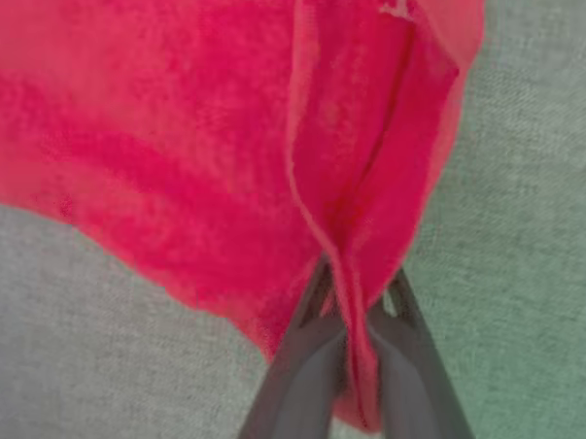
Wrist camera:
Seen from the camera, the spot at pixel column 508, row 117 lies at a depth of 109 mm.
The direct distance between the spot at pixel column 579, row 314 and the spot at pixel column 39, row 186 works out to 141 mm.
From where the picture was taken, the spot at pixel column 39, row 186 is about 133 mm away.
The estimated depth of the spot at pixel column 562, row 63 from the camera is 105 mm.
